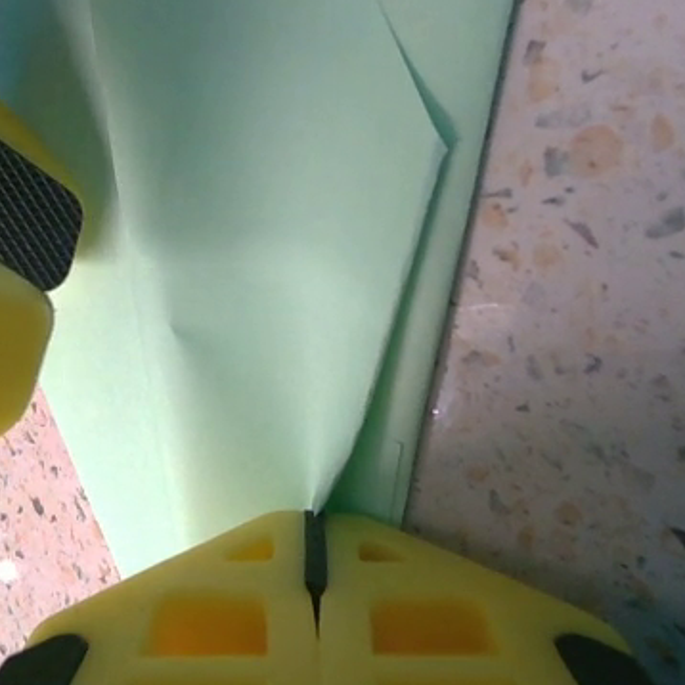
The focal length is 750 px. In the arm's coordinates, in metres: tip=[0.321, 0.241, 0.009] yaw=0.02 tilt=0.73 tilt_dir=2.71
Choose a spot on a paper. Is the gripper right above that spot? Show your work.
Paper: pixel (253, 18)
Spot straight below the gripper: (335, 544)
Offset right in the image ≈ -0.010 m
Offset up in the image ≈ 0.064 m
Image right, in the arm's axes = (cos(yaw), sin(yaw)) = (cos(0.02), sin(0.02)) = (1.000, 0.020)
Image up, in the arm's axes = (-sin(yaw), cos(yaw)) = (-0.020, 1.000)
Move = offset right × image right + offset up × image up = -0.010 × (1.000, 0.020) + 0.064 × (-0.020, 1.000) = (-0.011, 0.064) m
Goal = tip + move = (0.321, 0.241) + (-0.011, 0.064) = (0.310, 0.305) m
Distance to move = √((-0.011)² + 0.064²) = 0.065 m
Lined up (within 0.02 m)? 0.065 ≥ 0.02, so no
